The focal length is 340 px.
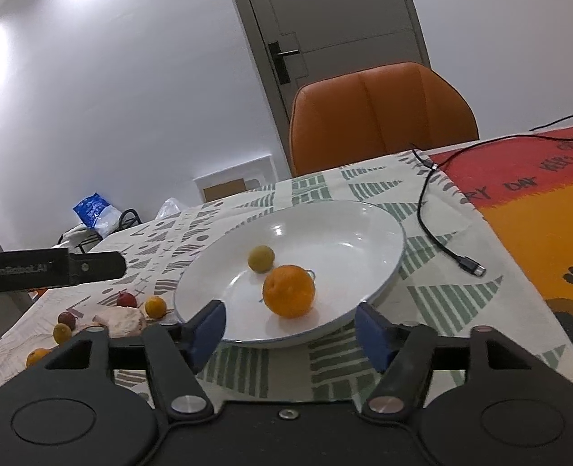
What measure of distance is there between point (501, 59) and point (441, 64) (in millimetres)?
584

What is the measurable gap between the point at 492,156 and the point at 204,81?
5.268ft

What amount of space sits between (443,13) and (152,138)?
1.70m

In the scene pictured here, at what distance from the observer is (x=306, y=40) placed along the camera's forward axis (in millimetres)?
1556

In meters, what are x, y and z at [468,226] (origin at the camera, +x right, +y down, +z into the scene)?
(0.177, -0.006, 0.293)

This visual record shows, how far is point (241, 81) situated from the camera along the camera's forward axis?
5.477 ft

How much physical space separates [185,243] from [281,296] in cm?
28.1

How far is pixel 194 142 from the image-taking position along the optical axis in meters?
1.83

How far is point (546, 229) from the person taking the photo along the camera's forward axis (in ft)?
0.87

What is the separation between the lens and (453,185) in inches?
14.27

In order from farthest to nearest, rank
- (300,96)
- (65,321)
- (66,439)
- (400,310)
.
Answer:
1. (300,96)
2. (65,321)
3. (400,310)
4. (66,439)

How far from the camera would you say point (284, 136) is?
70.55 inches

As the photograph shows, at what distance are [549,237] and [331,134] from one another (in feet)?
2.02

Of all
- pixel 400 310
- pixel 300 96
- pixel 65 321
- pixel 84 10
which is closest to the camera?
pixel 400 310

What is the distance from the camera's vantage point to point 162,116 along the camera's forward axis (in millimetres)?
1770

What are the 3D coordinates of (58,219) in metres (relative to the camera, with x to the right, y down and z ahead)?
(-1.712, -0.094, 2.108)

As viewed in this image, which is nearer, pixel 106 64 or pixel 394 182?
pixel 394 182

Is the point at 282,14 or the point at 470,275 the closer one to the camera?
the point at 470,275

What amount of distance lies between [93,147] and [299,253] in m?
2.04

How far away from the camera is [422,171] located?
46.2 centimetres

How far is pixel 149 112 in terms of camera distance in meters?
1.76

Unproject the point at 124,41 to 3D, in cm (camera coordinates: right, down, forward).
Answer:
(-94.9, -111.0, 157.0)

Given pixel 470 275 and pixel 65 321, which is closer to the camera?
pixel 470 275
